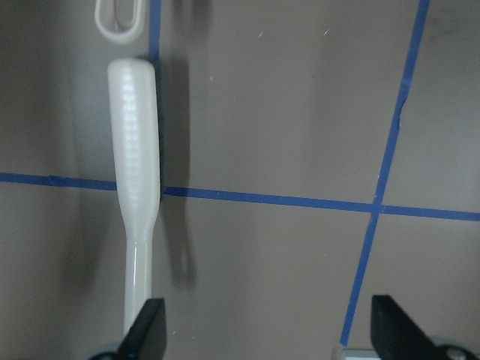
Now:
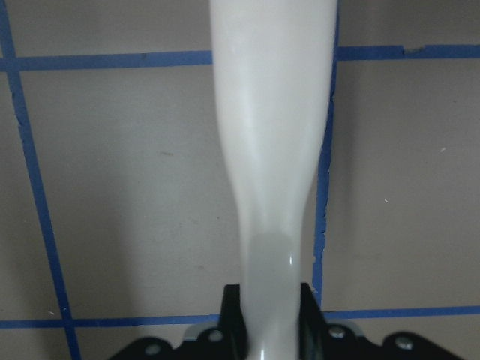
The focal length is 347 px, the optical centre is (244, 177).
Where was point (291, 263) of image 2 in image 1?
moved
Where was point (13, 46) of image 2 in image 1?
out of view
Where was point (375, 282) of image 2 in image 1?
[203, 160]
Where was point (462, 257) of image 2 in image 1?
[282, 145]
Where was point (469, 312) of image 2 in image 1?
[291, 203]
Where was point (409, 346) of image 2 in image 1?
on the gripper
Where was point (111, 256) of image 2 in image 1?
out of view
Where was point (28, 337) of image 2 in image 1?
out of view
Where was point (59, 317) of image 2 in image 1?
out of view
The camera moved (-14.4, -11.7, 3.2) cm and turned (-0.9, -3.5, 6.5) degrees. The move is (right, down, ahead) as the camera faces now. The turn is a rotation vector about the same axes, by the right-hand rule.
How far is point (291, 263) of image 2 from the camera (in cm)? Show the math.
Match in image 1: it moved, so can't triangulate
Depth ≈ 12.6 cm
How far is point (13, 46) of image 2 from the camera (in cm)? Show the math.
Match in image 1: out of view, so can't triangulate
Depth ≈ 25.3 cm
